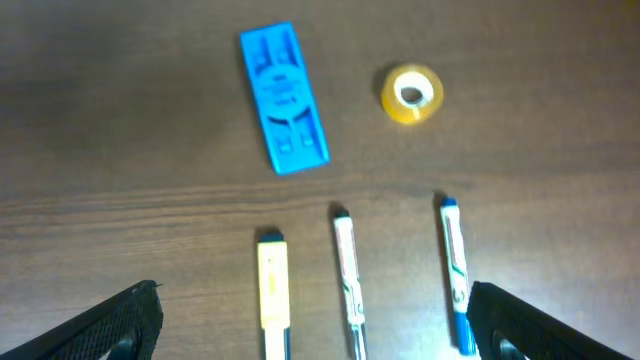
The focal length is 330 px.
### To carry the white pen located at (346, 270) over to the blue pen located at (453, 266), should the arm head toward the left side of the frame?
no

### Which of the two gets the larger horizontal pixel coordinate, the blue pen located at (453, 266) or the white pen located at (346, 270)?
the blue pen

